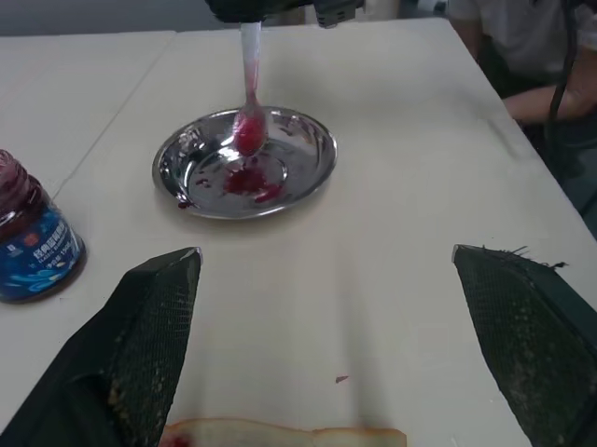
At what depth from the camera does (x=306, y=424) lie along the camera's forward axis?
0.553ft

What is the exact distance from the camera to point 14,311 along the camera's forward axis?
0.222 m

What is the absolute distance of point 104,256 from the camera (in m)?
0.247

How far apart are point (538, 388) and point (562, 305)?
17 mm

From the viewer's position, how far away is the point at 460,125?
334 millimetres

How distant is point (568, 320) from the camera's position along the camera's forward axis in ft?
0.203

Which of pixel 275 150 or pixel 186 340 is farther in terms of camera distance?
pixel 275 150

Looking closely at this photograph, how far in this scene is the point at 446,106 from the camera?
0.357 m

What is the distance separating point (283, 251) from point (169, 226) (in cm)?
8.7

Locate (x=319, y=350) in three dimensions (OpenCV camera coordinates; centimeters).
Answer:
(1.1, 6.4, 19.3)

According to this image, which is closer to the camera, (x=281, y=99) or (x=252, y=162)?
(x=252, y=162)

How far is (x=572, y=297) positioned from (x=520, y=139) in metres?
0.301

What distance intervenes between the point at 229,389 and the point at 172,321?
0.118 metres

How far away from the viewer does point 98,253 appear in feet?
0.819

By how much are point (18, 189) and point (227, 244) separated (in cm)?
11.9

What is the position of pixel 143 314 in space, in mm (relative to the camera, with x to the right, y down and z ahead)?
(-28, 15, 66)

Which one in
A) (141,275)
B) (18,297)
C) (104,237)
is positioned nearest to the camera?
(141,275)

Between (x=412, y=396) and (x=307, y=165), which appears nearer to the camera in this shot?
(x=412, y=396)

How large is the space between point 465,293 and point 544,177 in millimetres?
239

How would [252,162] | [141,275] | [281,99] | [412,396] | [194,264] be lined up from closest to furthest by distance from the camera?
[141,275], [194,264], [412,396], [252,162], [281,99]

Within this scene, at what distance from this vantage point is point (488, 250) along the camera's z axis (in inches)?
3.52

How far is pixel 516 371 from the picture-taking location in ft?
0.244

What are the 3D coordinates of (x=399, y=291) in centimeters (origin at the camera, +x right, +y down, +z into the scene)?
(5.9, 3.7, 21.5)
